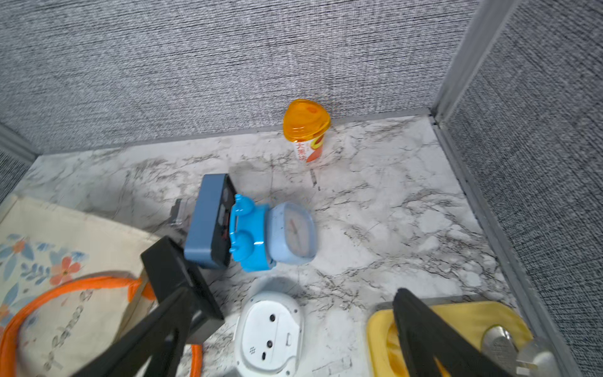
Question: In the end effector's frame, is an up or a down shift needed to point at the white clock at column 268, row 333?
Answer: down

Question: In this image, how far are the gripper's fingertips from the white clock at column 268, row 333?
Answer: approx. 263 millimeters

